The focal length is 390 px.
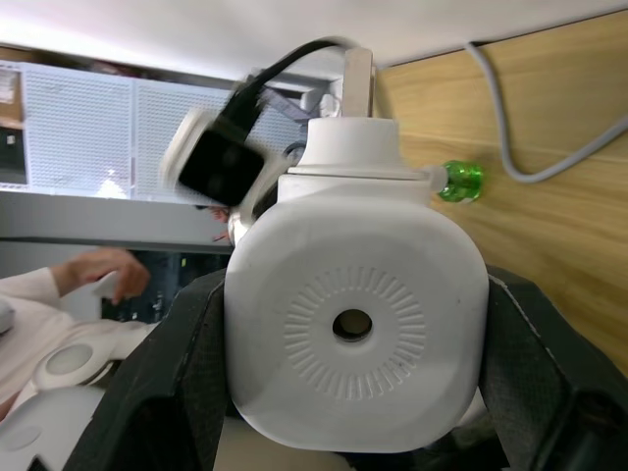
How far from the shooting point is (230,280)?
0.266 ft

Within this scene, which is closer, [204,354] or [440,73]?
[204,354]

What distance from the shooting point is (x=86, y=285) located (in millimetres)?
806

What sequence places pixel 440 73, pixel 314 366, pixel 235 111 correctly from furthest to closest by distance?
pixel 440 73 > pixel 235 111 > pixel 314 366

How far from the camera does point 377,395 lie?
84 mm

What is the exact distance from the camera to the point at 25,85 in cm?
105.7

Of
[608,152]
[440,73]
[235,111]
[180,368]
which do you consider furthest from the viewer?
[440,73]

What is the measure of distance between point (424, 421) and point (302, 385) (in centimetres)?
2.8

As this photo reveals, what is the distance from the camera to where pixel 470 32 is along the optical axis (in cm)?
38.9

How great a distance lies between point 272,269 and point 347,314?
20mm

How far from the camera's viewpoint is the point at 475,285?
0.079 m

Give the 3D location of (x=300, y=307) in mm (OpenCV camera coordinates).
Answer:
(-3, 15, 80)

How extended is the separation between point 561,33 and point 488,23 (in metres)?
0.067

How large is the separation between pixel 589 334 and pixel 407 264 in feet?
0.898

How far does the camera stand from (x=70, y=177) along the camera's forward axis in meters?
1.167

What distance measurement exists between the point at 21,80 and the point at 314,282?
1347mm

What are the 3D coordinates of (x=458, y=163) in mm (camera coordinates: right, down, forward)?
(149, -75, 398)

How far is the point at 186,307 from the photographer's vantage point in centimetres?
7.7

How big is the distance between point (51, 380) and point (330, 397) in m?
0.290

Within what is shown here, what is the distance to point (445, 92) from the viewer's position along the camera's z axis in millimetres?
469

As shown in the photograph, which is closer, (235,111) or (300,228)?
(300,228)

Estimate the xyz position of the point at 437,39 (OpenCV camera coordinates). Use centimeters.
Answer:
(14.0, -22.6, 43.7)

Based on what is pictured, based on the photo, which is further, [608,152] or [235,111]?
[608,152]
